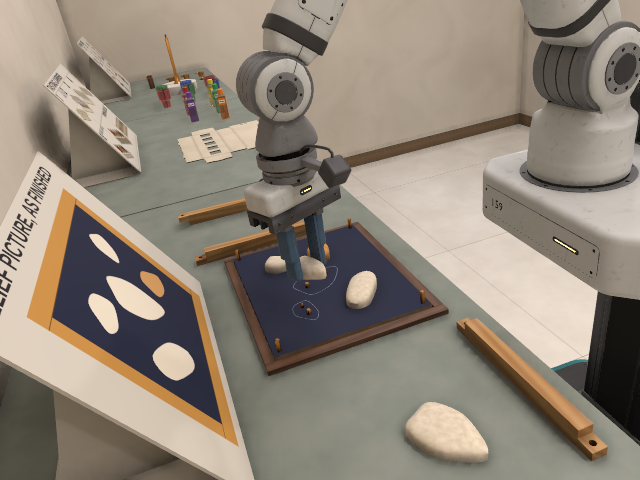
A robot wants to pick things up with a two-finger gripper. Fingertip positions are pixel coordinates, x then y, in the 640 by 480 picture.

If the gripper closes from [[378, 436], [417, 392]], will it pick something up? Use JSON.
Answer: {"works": false, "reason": "misses"}

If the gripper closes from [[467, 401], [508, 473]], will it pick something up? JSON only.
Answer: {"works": false, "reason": "slips"}

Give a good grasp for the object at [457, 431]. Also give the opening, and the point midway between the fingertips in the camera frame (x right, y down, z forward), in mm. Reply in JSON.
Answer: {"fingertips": [[432, 465], [464, 410]], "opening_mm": 77, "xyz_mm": [128, 195, 514]}

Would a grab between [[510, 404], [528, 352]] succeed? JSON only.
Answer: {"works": true}

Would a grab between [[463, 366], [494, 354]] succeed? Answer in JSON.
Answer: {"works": false, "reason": "finger_hits_object"}

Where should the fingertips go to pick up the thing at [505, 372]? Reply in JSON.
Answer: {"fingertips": [[482, 375], [559, 381]]}

